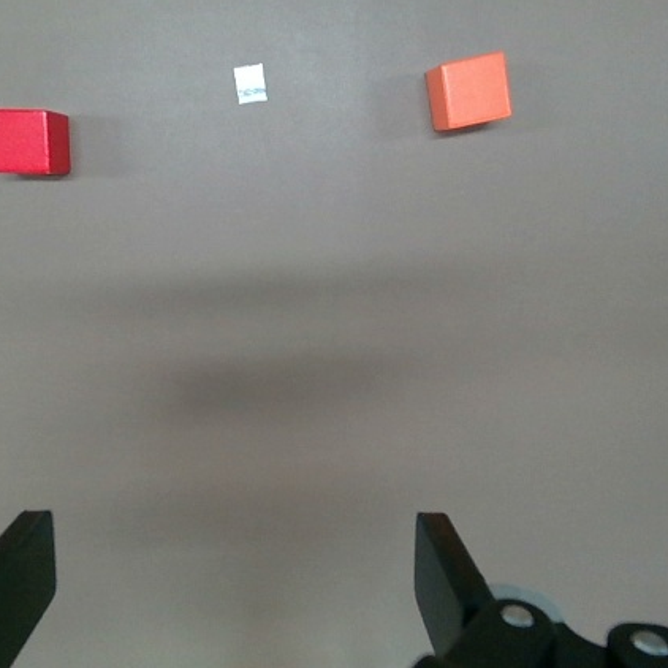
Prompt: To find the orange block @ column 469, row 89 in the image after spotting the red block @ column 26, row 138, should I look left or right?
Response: Right

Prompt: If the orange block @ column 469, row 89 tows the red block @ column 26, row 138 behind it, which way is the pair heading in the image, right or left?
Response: Right

